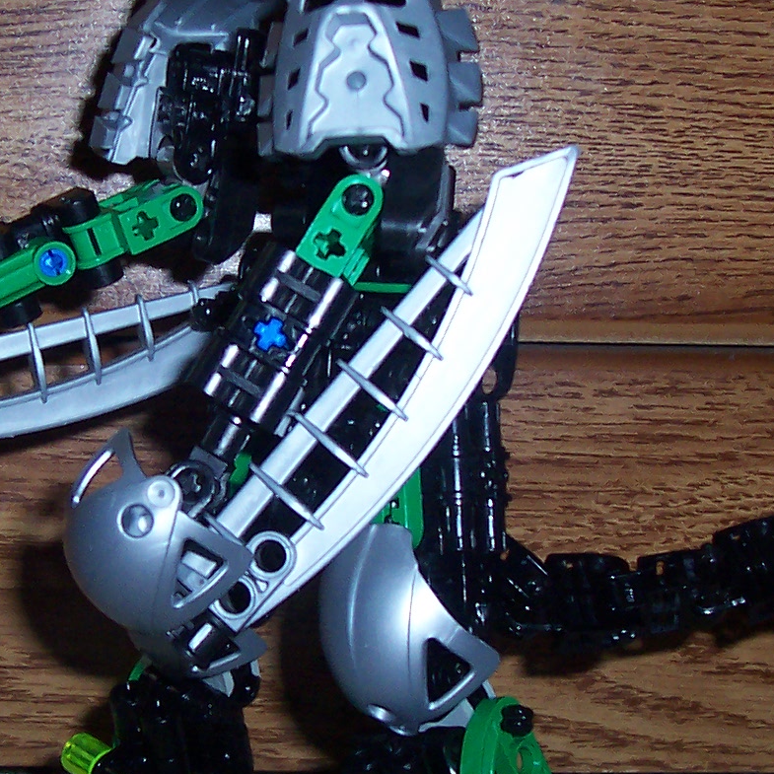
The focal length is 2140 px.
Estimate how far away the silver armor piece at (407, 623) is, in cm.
33.8
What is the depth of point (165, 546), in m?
0.31
